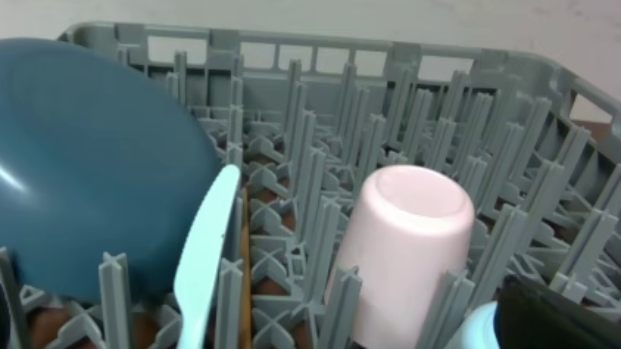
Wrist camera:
<question>How far across, left or right, is the pinkish-white cup from the jaws?</question>
<answer>Estimate: 2.9 in right.</answer>
<question>Advance the TCP 8 in along its approach direction: would it remain short of the pinkish-white cup? (Y/N)</question>
<answer>N</answer>
